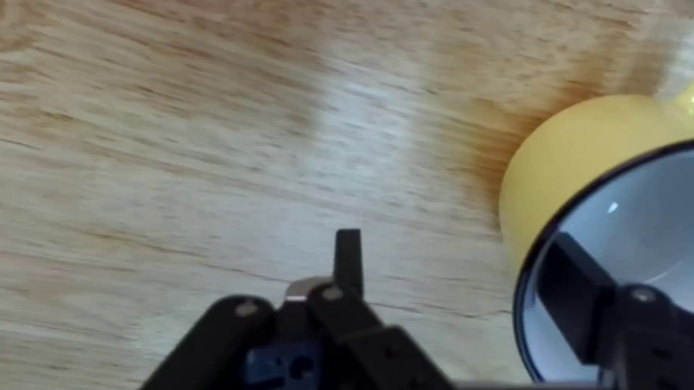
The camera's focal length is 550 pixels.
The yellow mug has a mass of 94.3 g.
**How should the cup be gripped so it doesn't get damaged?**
Gently, without squeezing too hard.

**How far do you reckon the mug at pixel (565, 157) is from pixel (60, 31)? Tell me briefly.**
roughly 0.166 m

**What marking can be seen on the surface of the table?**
It has streaky wood grain running across it.

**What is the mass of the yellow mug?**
The yellow mug has a mass of 94.3 g.

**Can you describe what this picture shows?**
A yellow mug with a dark rim and a pale inside is on a wooden surface, with black gripper parts at the bottom and one of them reaching into the mug.

